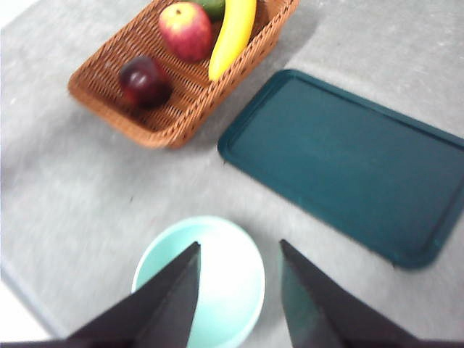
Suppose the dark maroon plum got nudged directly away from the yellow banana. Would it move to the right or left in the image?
left

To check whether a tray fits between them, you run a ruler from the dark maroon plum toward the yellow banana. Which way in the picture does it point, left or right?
right

